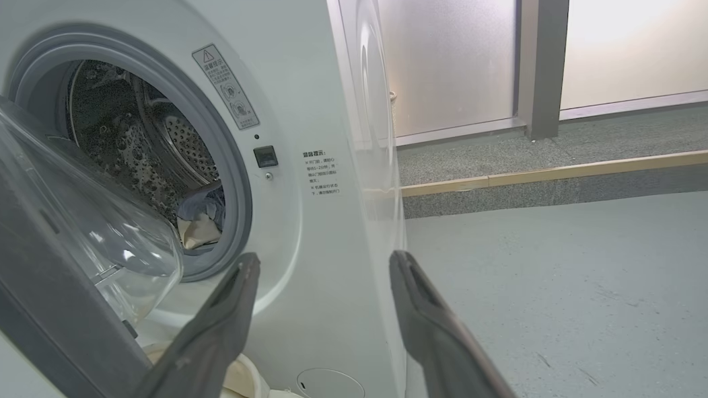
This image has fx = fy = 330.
Measured from the camera, the spot at pixel (595, 122) is 1.205m away.
Of the spot at pixel (525, 241) and the spot at pixel (499, 32), the one nearer the lens is the spot at pixel (525, 241).
Measured point to point, the spot at pixel (435, 108) and the spot at pixel (595, 122) are 0.540m apart.
The straight-line distance between the spot at pixel (260, 15) and the spot at pixel (524, 289) is 0.763m.
The distance from the camera to the spot at pixel (524, 289) is 0.770m.
The image puts the spot at pixel (260, 15) at a depth of 0.286m.
In the comparison between the spot at pixel (589, 327) and the spot at pixel (435, 108), the closer to the camera is the spot at pixel (589, 327).
